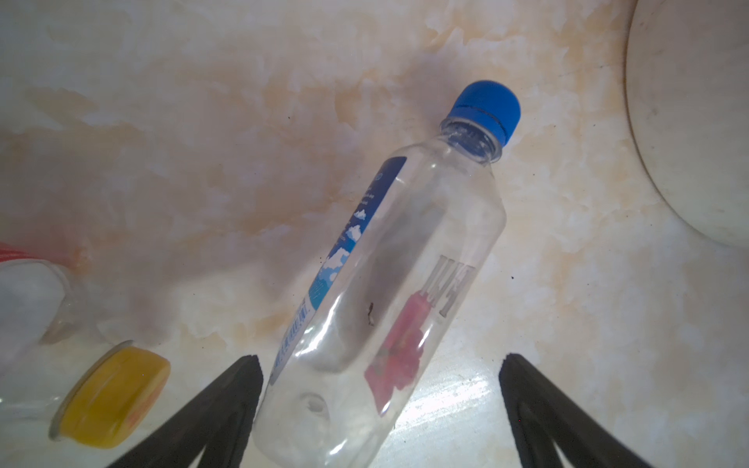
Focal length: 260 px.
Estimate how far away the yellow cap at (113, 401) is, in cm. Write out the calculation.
True span ≈ 2.5 cm
Edges: (82, 377), (139, 422)
Apparent span = √((139 − 82)² + (422 − 377)²) = 73 px
Depth = focal length × true span / apparent span = 260 × 2.5 / 73 = 8.9 cm
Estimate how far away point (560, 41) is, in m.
0.160
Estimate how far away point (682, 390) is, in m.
0.183
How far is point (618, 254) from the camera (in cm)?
17.1
